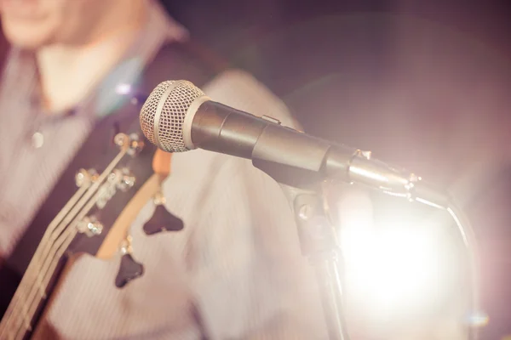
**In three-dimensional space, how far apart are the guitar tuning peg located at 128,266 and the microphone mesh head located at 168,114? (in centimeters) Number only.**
20.5

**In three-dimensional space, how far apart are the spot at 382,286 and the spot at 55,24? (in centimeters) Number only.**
43.7

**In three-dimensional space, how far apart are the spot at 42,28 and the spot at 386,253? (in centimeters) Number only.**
43.3

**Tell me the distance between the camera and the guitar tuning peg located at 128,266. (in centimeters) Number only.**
62.8

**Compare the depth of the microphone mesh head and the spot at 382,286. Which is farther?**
spot at 382,286

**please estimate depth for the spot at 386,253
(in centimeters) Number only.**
66.7

